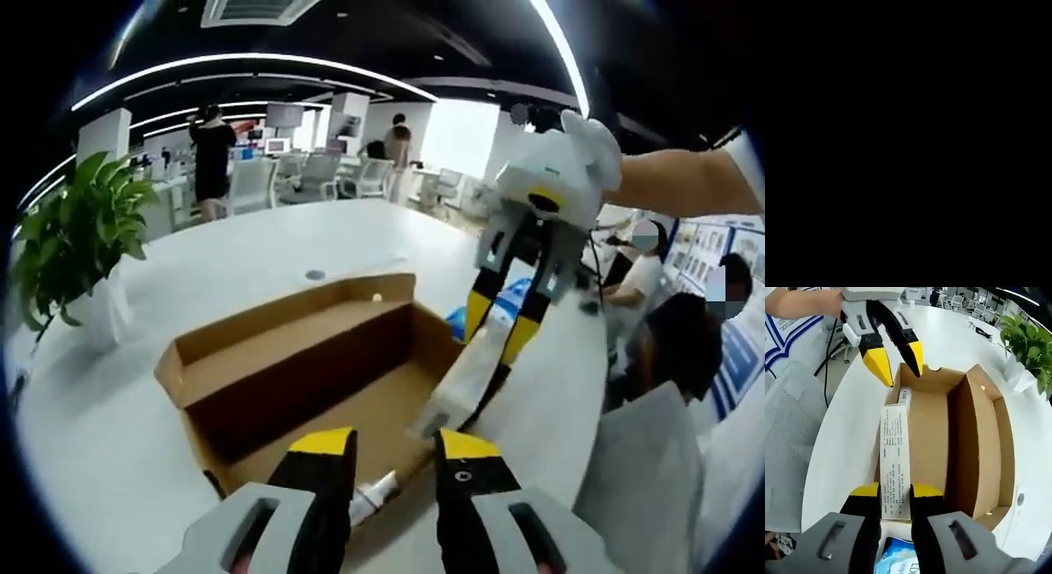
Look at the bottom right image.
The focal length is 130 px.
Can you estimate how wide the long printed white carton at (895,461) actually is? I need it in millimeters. 27 millimeters
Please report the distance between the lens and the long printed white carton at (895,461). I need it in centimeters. 11.2 centimeters
